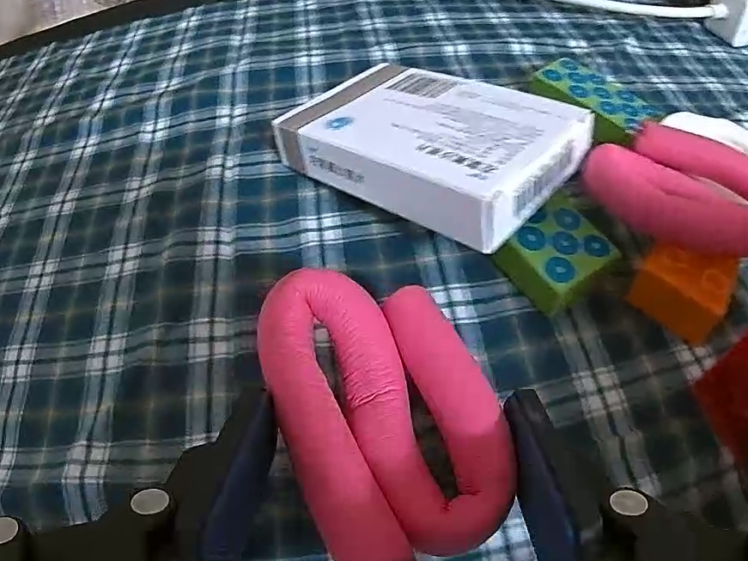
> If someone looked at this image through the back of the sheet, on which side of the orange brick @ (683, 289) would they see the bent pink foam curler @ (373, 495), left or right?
right
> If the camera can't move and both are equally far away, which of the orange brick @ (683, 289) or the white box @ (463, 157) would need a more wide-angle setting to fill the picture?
the white box
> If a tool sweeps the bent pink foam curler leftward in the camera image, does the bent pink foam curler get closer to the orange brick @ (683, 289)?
no
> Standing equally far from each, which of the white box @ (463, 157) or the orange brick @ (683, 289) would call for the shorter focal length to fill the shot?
the white box
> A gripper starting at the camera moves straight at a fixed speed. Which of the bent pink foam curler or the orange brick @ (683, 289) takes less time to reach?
the bent pink foam curler
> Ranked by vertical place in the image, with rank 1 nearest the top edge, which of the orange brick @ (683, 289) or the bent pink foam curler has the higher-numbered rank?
the bent pink foam curler
